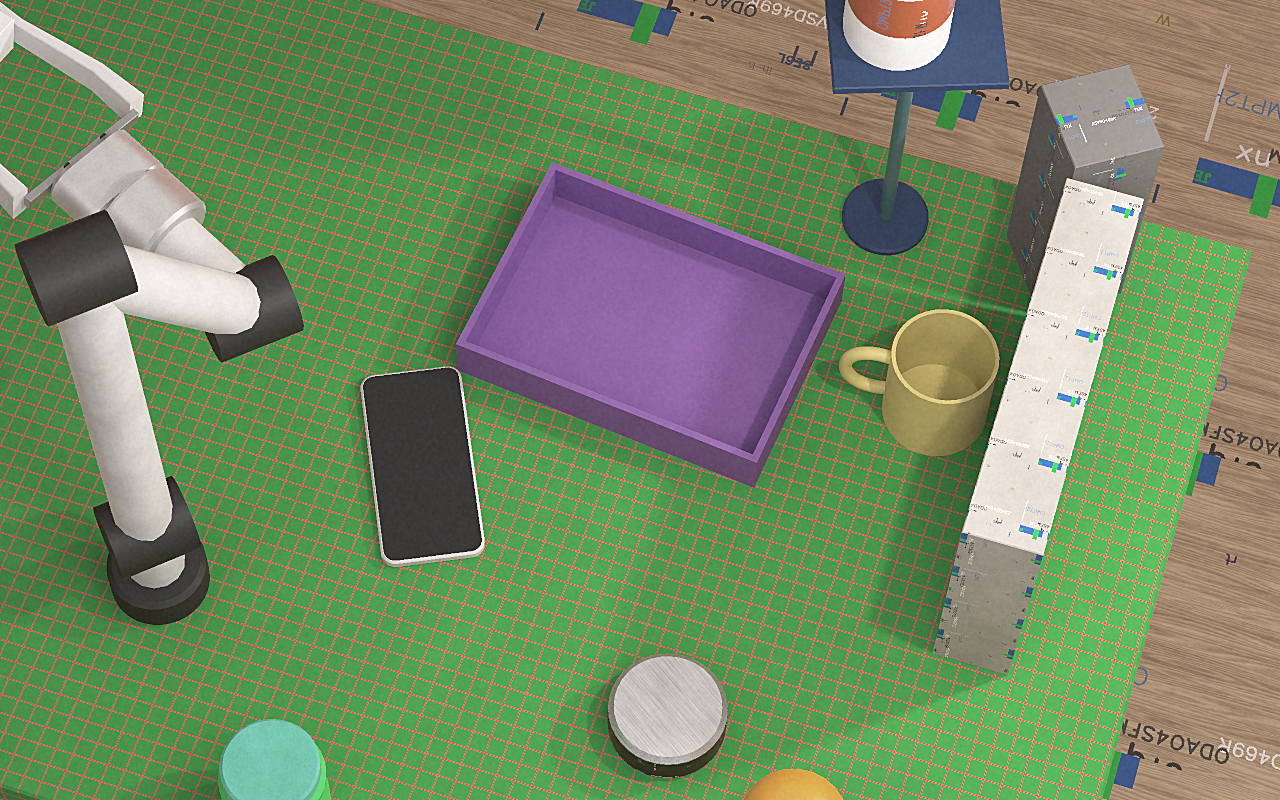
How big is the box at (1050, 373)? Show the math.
True span ≈ 35.5 cm
Edges: (968, 663), (1103, 188)
Apparent span = √((1103 − 968)² + (663 − 188)²) = 494 px
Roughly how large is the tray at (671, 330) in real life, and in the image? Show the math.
True span ≈ 24.9 cm
Edges: (499, 262), (803, 382)
Apparent span = √((803 − 499)² + (382 − 262)²) = 327 px
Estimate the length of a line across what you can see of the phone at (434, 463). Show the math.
True span ≈ 7.6 cm
Edges: (371, 472), (472, 459)
Apparent span = √((472 − 371)² + (472 − 459)²) = 102 px
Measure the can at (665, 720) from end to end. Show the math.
True span ≈ 8.9 cm
Edges: (660, 777), (673, 654)
Apparent span = √((673 − 660)² + (777 − 654)²) = 124 px
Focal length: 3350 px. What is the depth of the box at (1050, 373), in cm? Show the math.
Distance = focal length × true span ÷ apparent span = 3350 × 35.5 ÷ 494 = 240.7 cm
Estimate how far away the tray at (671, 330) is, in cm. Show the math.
Distance = focal length × true span ÷ apparent span = 3350 × 24.9 ÷ 327 = 255.1 cm
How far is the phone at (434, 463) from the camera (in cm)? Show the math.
Distance = focal length × true span ÷ apparent span = 3350 × 7.6 ÷ 102 = 249.6 cm
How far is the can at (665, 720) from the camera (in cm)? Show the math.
Distance = focal length × true span ÷ apparent span = 3350 × 8.9 ÷ 124 = 240.4 cm
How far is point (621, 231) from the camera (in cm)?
258.8
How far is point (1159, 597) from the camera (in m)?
3.498
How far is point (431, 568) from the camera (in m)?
2.453
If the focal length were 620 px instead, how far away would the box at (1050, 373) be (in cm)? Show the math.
Distance = focal length × true span ÷ apparent span = 620 × 35.5 ÷ 494 = 44.6 cm
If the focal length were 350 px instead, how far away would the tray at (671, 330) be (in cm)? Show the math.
Distance = focal length × true span ÷ apparent span = 350 × 24.9 ÷ 327 = 26.7 cm
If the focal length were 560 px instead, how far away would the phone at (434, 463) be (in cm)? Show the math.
Distance = focal length × true span ÷ apparent span = 560 × 7.6 ÷ 102 = 41.7 cm
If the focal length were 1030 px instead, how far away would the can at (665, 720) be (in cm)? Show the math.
Distance = focal length × true span ÷ apparent span = 1030 × 8.9 ÷ 124 = 73.9 cm
